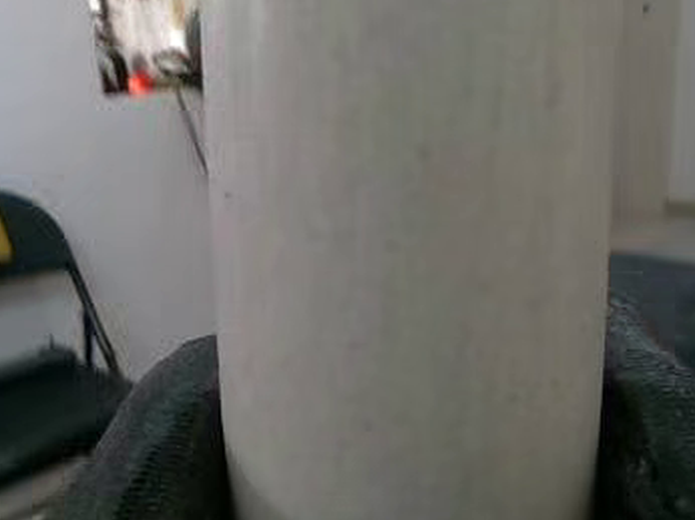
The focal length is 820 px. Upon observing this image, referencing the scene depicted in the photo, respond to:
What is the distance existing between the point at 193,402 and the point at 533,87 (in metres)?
0.039

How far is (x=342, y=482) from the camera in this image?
6.2cm

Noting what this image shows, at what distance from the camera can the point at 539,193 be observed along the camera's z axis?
60 mm

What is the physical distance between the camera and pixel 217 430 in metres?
0.071

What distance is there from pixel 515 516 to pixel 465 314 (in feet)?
0.056

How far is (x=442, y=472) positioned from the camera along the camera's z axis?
61mm

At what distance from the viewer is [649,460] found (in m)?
0.064

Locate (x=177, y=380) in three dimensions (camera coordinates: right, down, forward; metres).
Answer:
(-0.016, 0.011, 0.075)

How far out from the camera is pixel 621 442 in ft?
0.223

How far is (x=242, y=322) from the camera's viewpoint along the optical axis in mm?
65

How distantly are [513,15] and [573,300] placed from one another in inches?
0.87

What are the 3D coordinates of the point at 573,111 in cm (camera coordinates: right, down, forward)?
(1.7, -1.1, 6.1)

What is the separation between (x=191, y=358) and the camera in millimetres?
79

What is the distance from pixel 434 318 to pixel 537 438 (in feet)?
0.044
